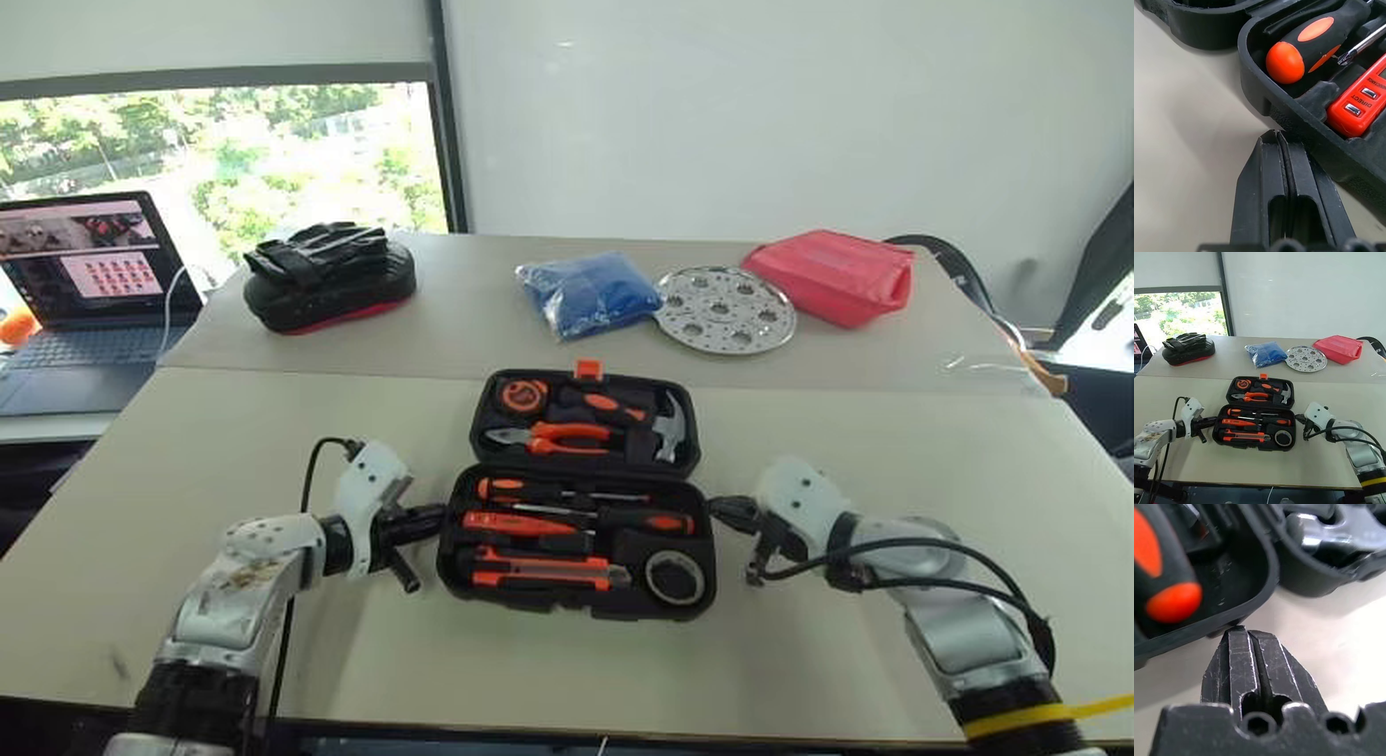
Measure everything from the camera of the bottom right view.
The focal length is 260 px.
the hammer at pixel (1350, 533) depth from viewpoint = 15.9 centimeters
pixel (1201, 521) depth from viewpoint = 13.0 centimeters
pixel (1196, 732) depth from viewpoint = 4.9 centimeters
